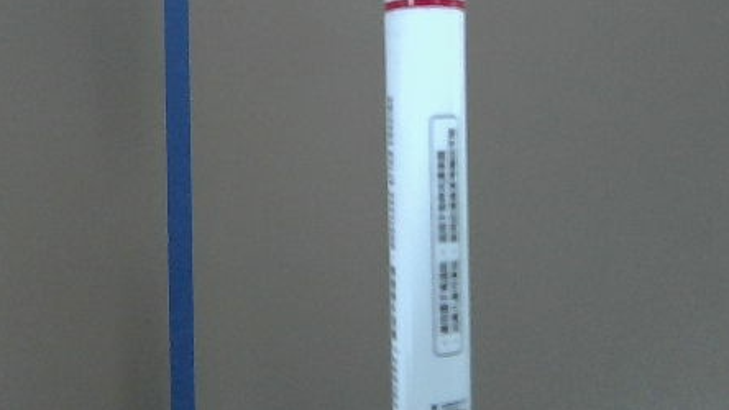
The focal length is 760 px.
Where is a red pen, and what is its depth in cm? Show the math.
Position in the image: (427, 232)
Edges: (390, 230), (469, 229)
Size in pixels = √((469 - 390)² + (230 - 229)²) = 79 px
Real size ≈ 1.4 cm
Distance from the camera = focal length · real size / size in pixels = 760 · 1.4 / 79 = 13.5 cm
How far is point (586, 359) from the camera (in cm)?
32.9
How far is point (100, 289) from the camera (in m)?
0.319
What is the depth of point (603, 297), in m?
0.329
